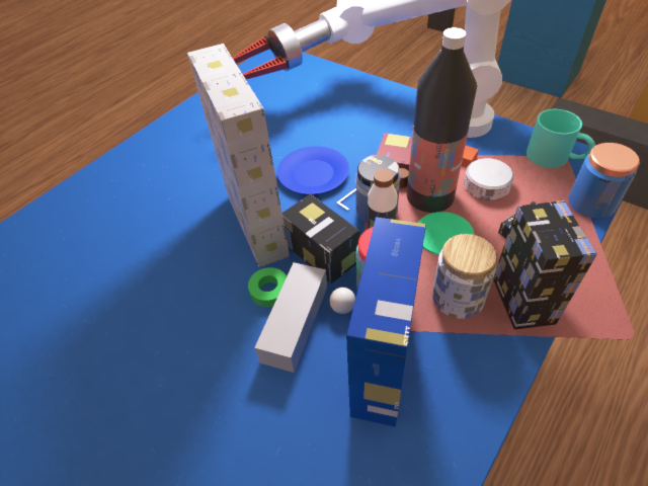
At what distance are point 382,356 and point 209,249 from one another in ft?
1.49

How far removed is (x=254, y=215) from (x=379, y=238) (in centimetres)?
24.0

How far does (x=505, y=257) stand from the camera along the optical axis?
2.339 feet

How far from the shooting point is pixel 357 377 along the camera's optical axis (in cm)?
54.6

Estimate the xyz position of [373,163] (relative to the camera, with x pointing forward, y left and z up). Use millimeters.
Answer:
(818, -83, 134)

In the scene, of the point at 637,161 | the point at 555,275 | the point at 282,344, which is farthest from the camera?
the point at 637,161

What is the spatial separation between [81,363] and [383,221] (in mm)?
498

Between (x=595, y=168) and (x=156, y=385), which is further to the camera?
(x=595, y=168)

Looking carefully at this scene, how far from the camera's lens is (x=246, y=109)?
0.61 metres

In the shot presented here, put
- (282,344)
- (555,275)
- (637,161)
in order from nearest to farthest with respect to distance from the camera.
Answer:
(555,275) → (282,344) → (637,161)

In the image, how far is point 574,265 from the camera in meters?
0.60

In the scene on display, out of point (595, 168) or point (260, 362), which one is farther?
point (595, 168)

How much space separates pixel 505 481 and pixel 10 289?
1.36 meters

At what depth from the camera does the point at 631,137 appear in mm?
1920

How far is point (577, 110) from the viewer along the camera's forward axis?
2051 mm

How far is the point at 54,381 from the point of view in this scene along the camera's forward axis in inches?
27.71

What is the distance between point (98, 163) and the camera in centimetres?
102.7

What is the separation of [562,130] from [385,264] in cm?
62.2

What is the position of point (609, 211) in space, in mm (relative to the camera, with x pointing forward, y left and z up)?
(825, -486, 54)

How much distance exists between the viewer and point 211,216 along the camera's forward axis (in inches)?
35.64

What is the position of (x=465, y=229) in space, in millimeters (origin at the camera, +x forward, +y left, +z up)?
(842, -245, 24)

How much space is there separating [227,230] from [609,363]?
4.659 ft

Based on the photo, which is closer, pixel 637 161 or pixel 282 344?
pixel 282 344
